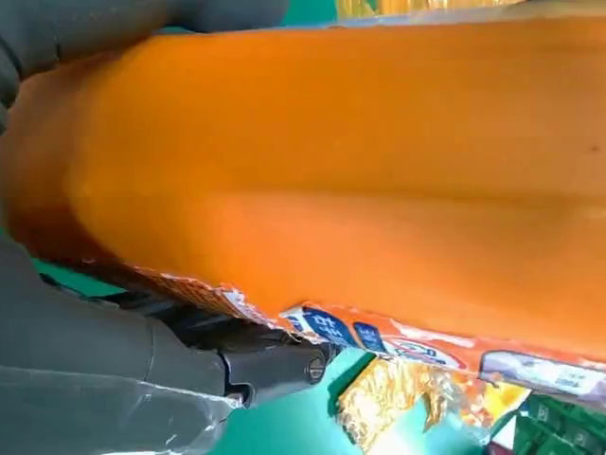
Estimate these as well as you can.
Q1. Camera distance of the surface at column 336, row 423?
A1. 407 mm

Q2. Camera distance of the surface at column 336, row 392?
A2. 390 mm

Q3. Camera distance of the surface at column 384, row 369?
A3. 420 mm

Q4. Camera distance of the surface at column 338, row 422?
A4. 408 mm

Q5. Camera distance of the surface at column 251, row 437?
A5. 334 mm

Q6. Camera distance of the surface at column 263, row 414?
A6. 334 mm

